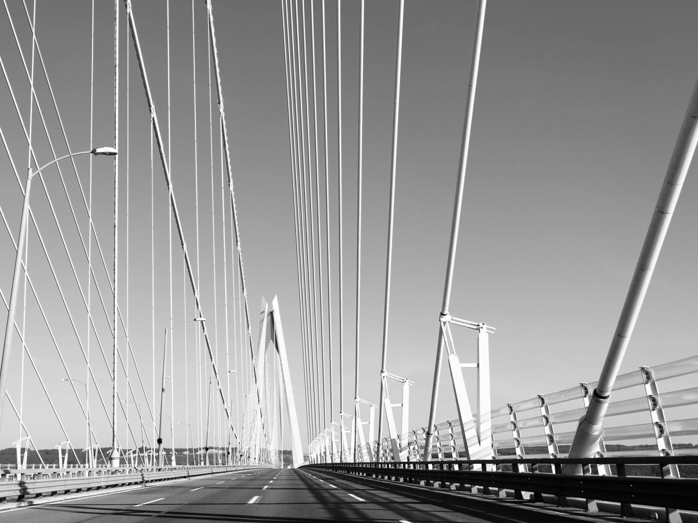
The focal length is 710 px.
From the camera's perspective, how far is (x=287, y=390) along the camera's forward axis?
260 ft

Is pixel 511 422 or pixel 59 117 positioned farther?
pixel 59 117

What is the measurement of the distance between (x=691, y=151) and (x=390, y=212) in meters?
13.0

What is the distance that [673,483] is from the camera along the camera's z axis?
25.5 ft

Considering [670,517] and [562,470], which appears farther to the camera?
[562,470]

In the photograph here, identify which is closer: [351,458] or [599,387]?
[599,387]

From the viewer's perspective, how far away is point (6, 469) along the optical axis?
669 inches

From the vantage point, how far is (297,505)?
1284 centimetres

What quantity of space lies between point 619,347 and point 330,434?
56.9m

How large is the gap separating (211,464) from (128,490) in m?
35.0

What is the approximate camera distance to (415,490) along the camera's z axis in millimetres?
18893

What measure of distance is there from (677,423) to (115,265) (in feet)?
80.0

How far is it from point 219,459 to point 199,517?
68.5m

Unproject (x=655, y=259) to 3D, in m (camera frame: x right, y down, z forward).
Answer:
(3.74, -0.02, 9.15)

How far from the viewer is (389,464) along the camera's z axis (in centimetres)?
2681

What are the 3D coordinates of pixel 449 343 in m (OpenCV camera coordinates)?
(2.56, 2.13, 18.68)

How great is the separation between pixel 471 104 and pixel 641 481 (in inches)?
302

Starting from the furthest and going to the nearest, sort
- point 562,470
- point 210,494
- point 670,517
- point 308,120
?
point 308,120, point 210,494, point 562,470, point 670,517

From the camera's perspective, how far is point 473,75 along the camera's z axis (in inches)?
516

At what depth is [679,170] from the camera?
28.6ft

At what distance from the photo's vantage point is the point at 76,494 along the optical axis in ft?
64.5

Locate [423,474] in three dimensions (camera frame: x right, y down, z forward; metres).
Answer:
(2.00, 5.82, 19.54)

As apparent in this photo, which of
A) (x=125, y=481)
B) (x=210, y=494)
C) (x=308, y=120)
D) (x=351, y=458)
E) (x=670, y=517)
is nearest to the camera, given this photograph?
(x=670, y=517)
